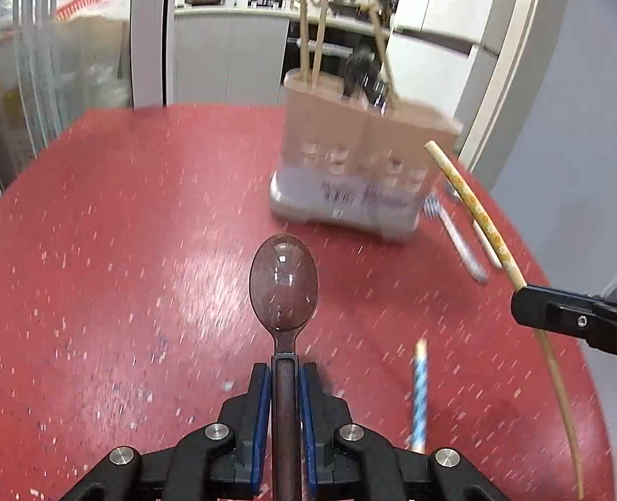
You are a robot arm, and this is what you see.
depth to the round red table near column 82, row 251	23.0 cm
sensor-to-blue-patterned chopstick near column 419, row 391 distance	19.5 cm
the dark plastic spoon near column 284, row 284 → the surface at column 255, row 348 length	8.5 cm
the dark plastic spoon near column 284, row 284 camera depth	13.6 cm
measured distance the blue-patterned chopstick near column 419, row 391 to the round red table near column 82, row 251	30.8 cm
